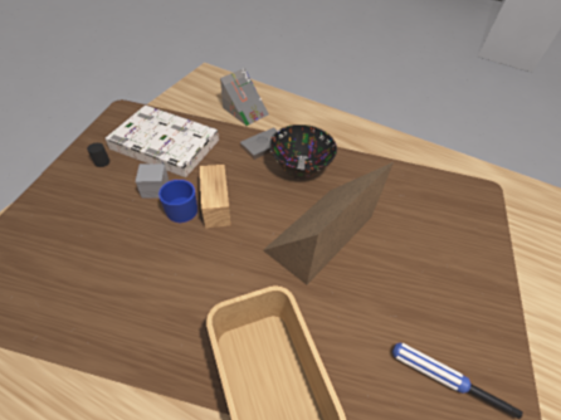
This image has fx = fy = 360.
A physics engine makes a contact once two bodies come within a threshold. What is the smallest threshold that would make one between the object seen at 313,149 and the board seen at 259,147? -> 2.4 centimeters.
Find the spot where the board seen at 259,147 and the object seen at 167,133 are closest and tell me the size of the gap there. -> 3.5 centimeters.
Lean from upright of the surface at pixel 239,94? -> 48°.
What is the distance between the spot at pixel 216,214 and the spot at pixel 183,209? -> 4.1 centimeters.
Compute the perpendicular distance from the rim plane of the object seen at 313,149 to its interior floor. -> 3.8 centimeters.
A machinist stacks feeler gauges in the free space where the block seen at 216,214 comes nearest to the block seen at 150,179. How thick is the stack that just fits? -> 4.6 centimeters.
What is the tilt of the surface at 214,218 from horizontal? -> 90°.
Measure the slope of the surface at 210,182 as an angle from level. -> 0°.
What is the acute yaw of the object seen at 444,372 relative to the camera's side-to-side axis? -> 30°.
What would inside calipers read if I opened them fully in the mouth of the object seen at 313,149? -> 8.7 centimeters.
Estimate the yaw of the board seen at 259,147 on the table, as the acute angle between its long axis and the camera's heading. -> 49°.
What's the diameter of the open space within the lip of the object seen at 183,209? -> 3.8 centimeters.
